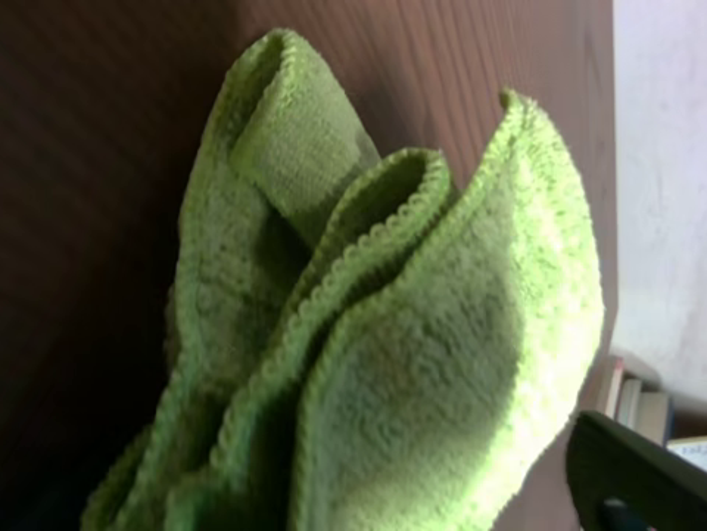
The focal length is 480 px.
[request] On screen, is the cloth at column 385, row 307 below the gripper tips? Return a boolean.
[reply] false
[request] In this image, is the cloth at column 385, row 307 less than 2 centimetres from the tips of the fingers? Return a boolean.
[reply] false
